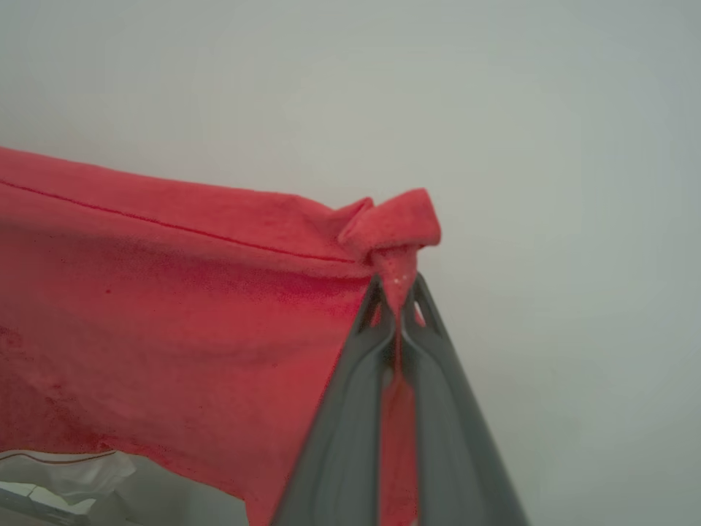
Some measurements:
Depth reading at the spot at pixel x=574, y=364? Answer: About 26.7 cm.
From where this photo was taken, how far away is the spot at pixel x=585, y=90? Answer: About 19.4 cm.
Guess how far the spot at pixel x=483, y=265 is from the lens. Answer: About 25.1 cm.
